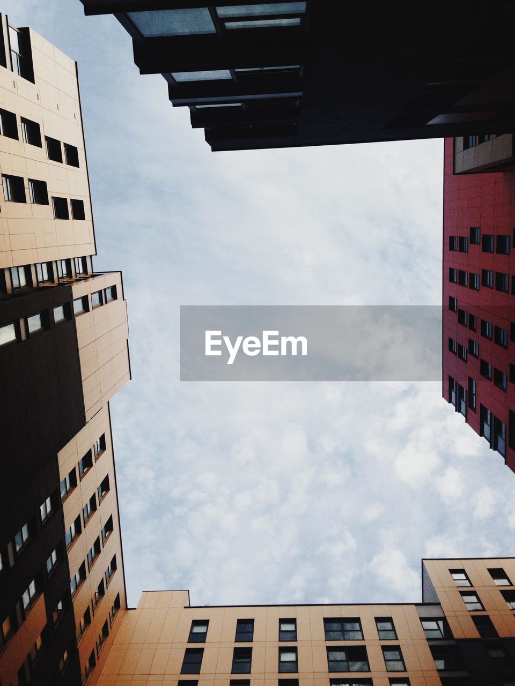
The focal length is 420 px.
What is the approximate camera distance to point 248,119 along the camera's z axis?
26.8 m

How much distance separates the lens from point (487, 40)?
19156 mm

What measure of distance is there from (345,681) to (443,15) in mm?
40091

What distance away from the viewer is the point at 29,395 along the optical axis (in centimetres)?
2164

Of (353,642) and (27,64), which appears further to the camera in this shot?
(353,642)

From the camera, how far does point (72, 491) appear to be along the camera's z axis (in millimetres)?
28969

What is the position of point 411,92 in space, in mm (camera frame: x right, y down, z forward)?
(7785, -12676, 21109)

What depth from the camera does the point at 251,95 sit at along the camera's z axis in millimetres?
22062

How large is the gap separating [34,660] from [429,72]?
35.8 m

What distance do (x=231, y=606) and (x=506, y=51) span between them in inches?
1795

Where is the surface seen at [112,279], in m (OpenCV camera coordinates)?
(-12.02, -5.29, 34.66)

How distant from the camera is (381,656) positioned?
1278 inches

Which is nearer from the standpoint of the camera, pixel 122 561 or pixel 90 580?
pixel 90 580

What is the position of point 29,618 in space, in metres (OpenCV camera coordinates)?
(-12.13, 14.68, 22.20)

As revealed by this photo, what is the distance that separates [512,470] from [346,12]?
30838 millimetres

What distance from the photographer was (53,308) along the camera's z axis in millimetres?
24500

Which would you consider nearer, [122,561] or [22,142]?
[22,142]

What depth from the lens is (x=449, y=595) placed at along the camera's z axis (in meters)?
37.0

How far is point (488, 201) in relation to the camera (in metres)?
32.3

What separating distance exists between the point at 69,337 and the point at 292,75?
19.8 metres

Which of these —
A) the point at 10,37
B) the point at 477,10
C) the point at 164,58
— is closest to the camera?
the point at 477,10

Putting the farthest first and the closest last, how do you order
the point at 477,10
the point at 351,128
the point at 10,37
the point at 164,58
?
the point at 351,128 → the point at 10,37 → the point at 164,58 → the point at 477,10

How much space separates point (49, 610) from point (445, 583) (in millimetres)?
33083
